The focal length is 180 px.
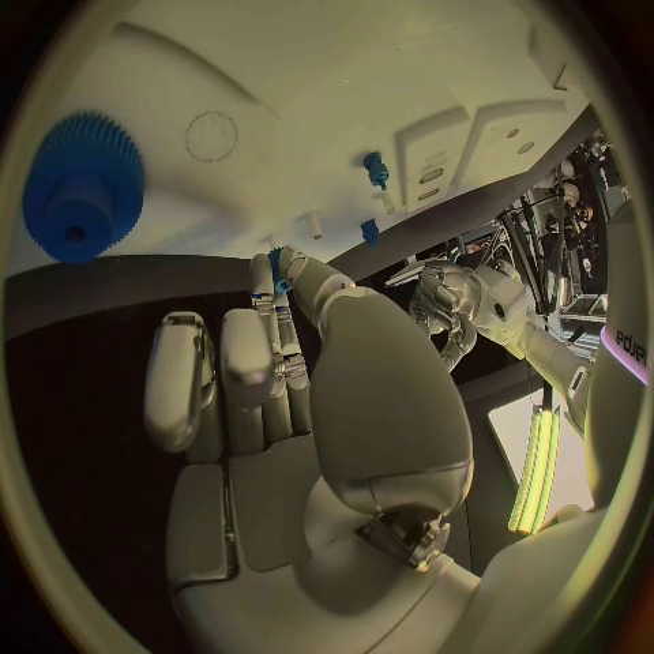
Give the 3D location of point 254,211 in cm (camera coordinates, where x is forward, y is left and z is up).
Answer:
(11.9, 4.9, 6.7)

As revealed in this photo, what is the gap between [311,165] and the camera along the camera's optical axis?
3.86 inches

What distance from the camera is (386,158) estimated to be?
110 mm

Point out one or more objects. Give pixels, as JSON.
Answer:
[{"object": "blue gear", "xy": [82, 187]}]

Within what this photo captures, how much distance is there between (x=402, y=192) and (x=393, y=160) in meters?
0.060

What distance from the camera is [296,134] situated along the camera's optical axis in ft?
0.238

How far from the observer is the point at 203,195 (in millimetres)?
82

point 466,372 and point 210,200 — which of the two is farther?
point 466,372

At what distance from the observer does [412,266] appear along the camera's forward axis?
1.486m

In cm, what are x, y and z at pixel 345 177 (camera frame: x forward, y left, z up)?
(12.0, -1.8, 9.0)

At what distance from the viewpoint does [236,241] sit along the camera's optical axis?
0.144 metres

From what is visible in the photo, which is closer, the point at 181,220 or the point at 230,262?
the point at 181,220

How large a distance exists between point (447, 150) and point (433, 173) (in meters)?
0.028

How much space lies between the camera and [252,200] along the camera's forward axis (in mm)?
107

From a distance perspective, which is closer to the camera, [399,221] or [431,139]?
[431,139]

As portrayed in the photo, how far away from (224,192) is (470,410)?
298.3cm

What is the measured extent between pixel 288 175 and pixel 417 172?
0.349 feet

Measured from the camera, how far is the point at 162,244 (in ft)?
0.313
